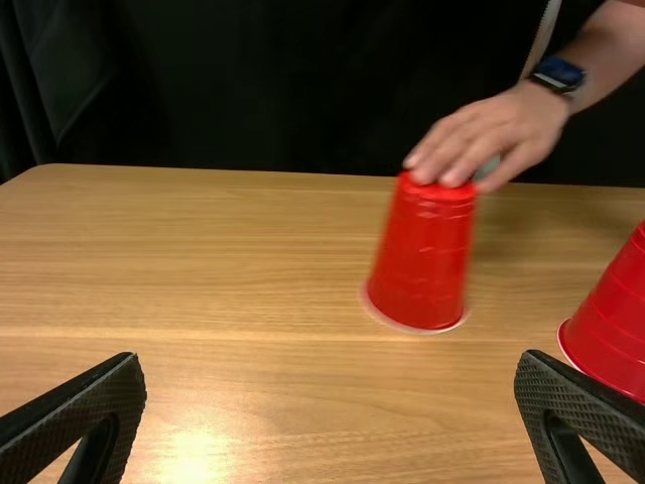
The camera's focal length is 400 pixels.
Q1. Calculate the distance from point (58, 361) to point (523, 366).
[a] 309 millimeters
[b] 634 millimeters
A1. [a] 309 millimeters

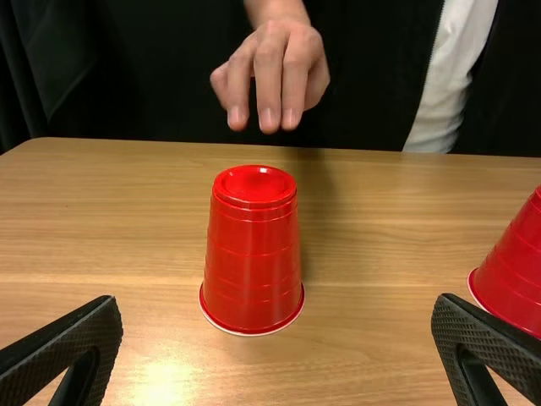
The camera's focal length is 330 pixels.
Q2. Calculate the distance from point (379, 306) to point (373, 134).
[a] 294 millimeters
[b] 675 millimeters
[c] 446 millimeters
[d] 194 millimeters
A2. [c] 446 millimeters

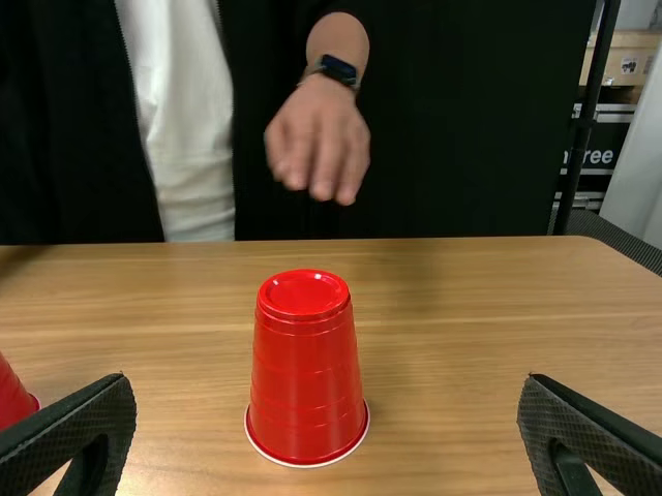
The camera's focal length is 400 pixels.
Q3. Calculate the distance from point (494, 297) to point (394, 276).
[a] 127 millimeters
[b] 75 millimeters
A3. [a] 127 millimeters

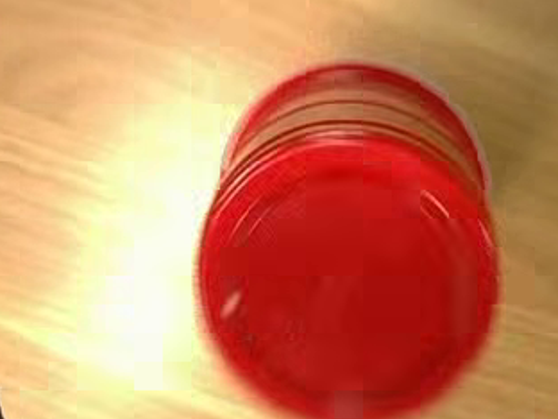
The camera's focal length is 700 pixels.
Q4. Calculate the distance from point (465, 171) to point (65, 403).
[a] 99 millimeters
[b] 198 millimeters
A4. [b] 198 millimeters

